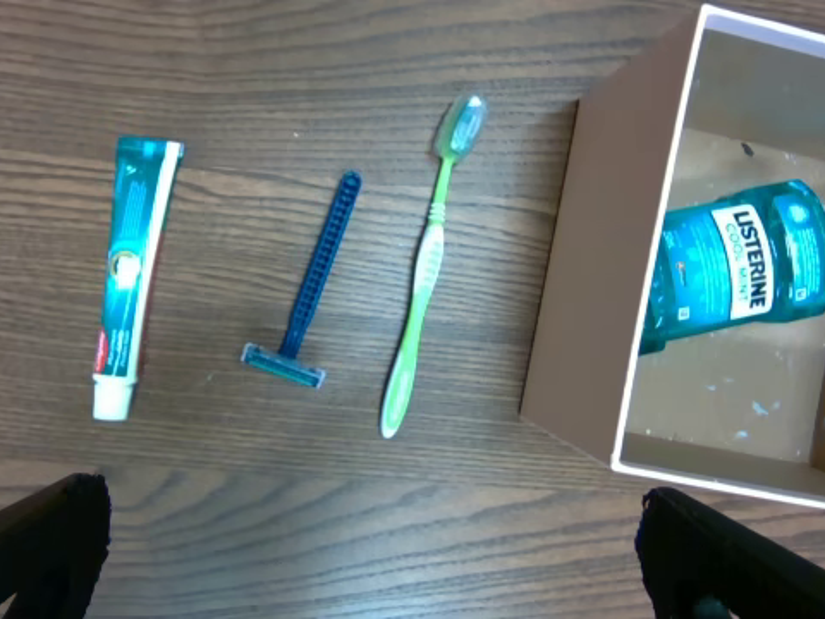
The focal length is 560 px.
compared to the teal bottle at (753, 255), the toothpaste tube at (150, 157) is more to the left in this shot.
The vertical direction in the picture that takes the teal bottle at (753, 255) to the toothpaste tube at (150, 157) is up.
